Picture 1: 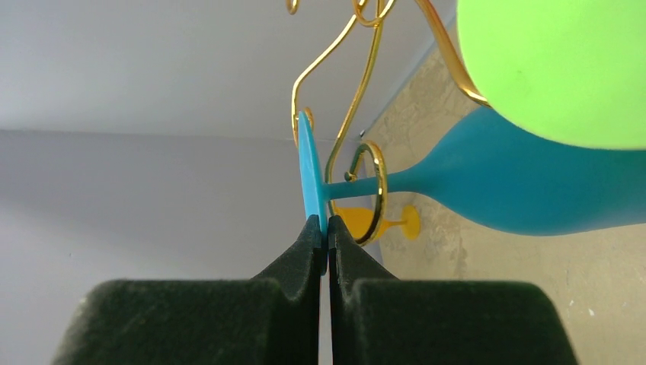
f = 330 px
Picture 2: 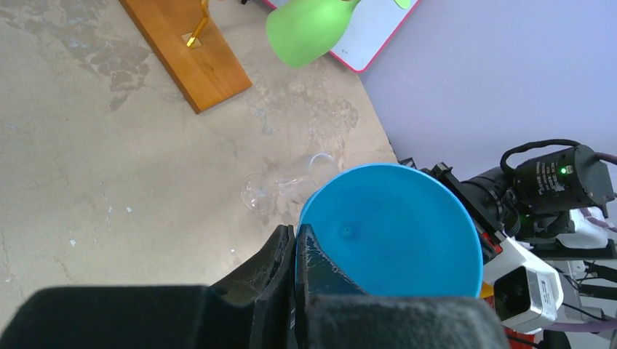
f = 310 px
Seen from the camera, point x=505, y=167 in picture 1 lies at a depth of 0.139m.
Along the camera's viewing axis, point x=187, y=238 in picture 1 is 0.755m out.
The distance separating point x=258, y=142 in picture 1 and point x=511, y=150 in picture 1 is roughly 0.814m.
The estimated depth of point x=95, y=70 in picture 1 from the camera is 0.607m.
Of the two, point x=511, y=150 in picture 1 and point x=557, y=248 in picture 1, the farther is point x=557, y=248 in picture 1.
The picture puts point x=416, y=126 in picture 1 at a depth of 0.678m.
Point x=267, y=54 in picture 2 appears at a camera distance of 0.632m.
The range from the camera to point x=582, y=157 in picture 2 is 0.272m.
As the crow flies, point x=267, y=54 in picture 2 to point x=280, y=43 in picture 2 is 0.246m.
